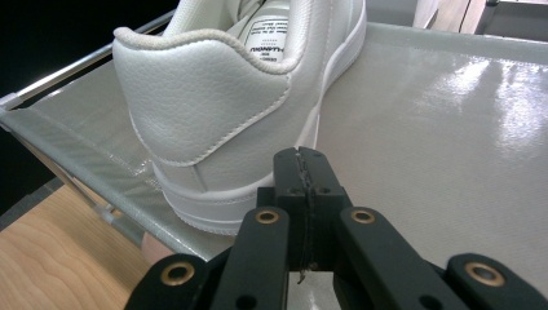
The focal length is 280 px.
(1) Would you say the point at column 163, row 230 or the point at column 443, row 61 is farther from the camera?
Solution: The point at column 443, row 61.
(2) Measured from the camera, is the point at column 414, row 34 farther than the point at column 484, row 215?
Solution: Yep.
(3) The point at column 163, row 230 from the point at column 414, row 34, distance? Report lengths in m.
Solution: Approximately 0.254m.
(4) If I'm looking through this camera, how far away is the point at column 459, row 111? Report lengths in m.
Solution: Approximately 0.184m.
